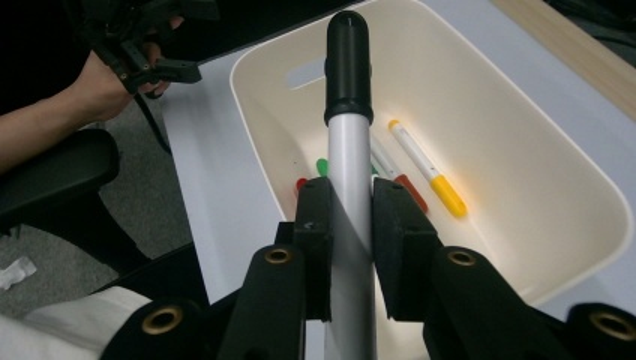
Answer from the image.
the spot at (x=320, y=222) depth (from camera): 7.7 cm
proximity winner the spot at (x=537, y=174) vs the spot at (x=372, y=186): the spot at (x=372, y=186)
the spot at (x=108, y=200) depth: 123.4 cm
which farther the spot at (x=125, y=96) vs the spot at (x=146, y=224): the spot at (x=146, y=224)
the spot at (x=383, y=132) distance from viewpoint: 38.6 cm
estimated 3D distance, the spot at (x=372, y=186) to the spot at (x=383, y=132): 28.9 cm
